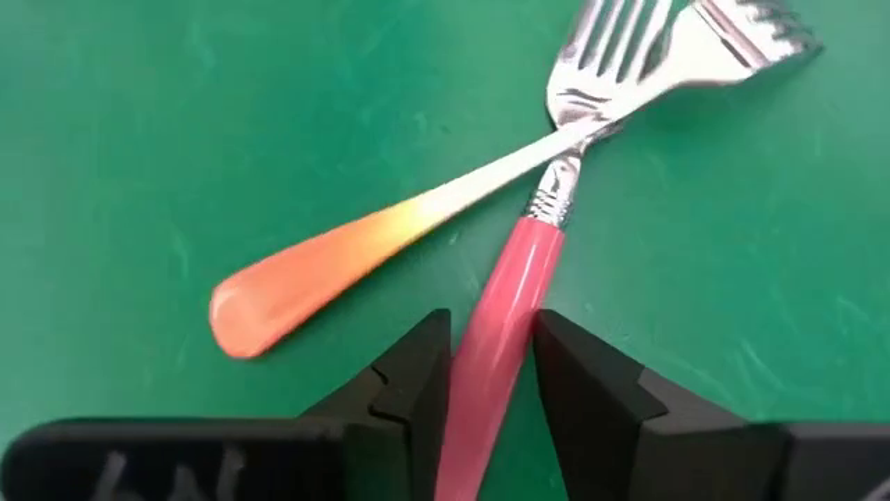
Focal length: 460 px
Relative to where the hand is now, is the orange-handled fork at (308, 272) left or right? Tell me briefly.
Left.

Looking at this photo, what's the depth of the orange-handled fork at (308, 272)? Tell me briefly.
Maybe 0.111 metres.

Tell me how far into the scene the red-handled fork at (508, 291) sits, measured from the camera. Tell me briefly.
0.110 metres or so.

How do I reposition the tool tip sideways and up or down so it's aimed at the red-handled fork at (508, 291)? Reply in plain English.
0.003 metres to the right and 0.008 metres up to line up with the red-handled fork at (508, 291).

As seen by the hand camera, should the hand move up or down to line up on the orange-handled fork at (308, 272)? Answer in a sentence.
I'd say up.

